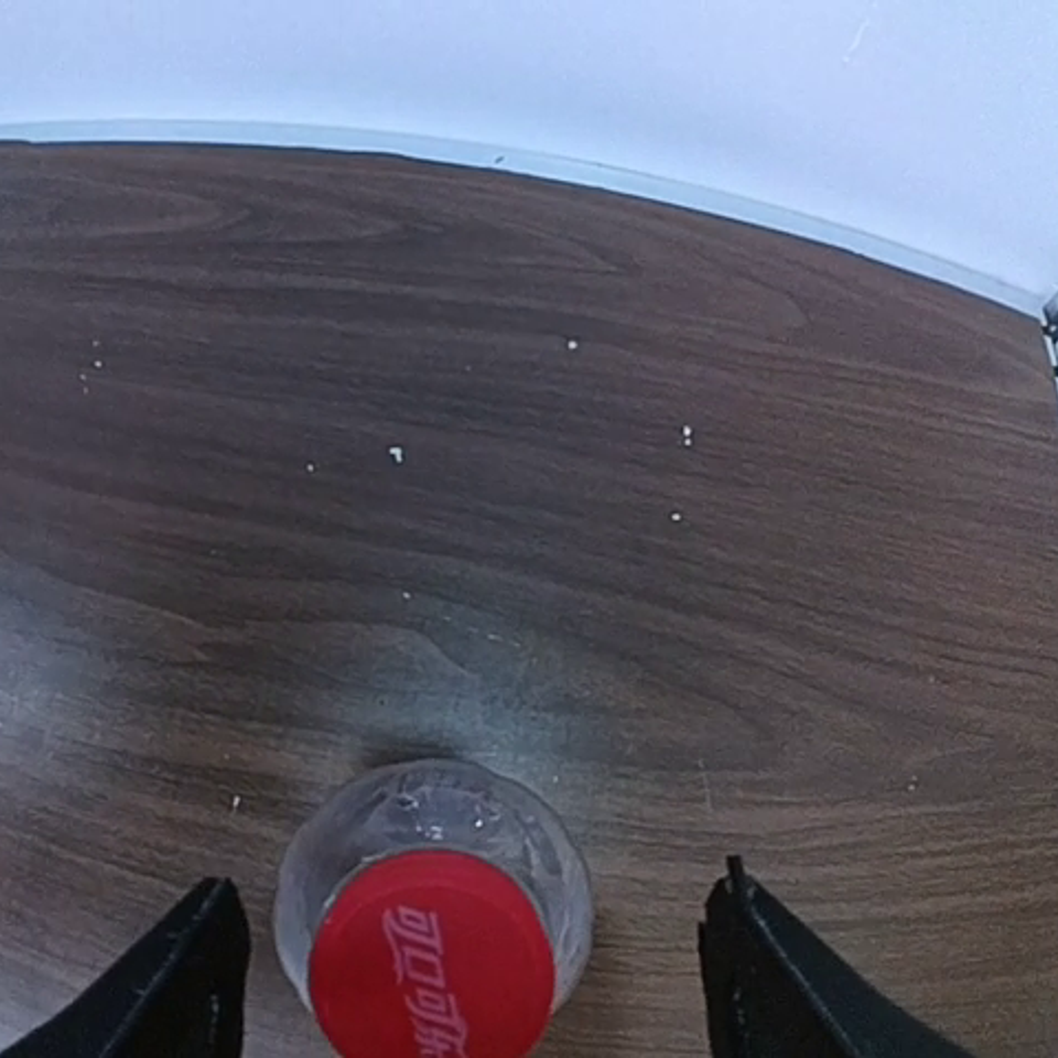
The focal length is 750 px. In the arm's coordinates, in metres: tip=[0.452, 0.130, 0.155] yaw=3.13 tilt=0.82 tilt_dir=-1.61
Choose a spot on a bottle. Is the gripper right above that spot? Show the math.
Bottle: at (435, 904)
Going straight down, the gripper lands at: (474, 925)
Offset right in the picture ~ -0.005 m
Offset up in the picture ~ 0.005 m
Picture right, in the arm's axes = (cos(yaw), sin(yaw)) = (cos(3.13), sin(3.13)) = (-1.000, 0.012)
Picture up, in the arm's axes = (-sin(yaw), cos(yaw)) = (-0.012, -1.000)
Move = offset right * picture right + offset up * picture up = -0.005 * (-1.000, 0.012) + 0.005 * (-0.012, -1.000) = (0.005, -0.005) m
Goal = tip + move = (0.452, 0.130) + (0.005, -0.005) = (0.457, 0.125) m
Length of the move = sqrt(0.005**2 + (-0.005)**2) = 0.007 m
Lined up (within 0.02 m)? 0.007 < 0.02, so yes
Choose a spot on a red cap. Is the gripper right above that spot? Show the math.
Red cap: at (430, 959)
Going straight down, the gripper lands at: (474, 925)
Offset right in the picture ~ -0.006 m
Offset up in the picture ~ -0.002 m
Picture right, in the arm's axes = (cos(yaw), sin(yaw)) = (cos(3.13), sin(3.13)) = (-1.000, 0.012)
Picture up, in the arm's axes = (-sin(yaw), cos(yaw)) = (-0.012, -1.000)
Move = offset right * picture right + offset up * picture up = -0.006 * (-1.000, 0.012) + (-0.002) * (-0.012, -1.000) = (0.006, 0.002) m
Goal = tip + move = (0.452, 0.130) + (0.006, 0.002) = (0.458, 0.132) m
Length of the move = sqrt(0.006**2 + 0.002**2) = 0.006 m
Lined up (within 0.02 m)? 0.006 < 0.02, so yes
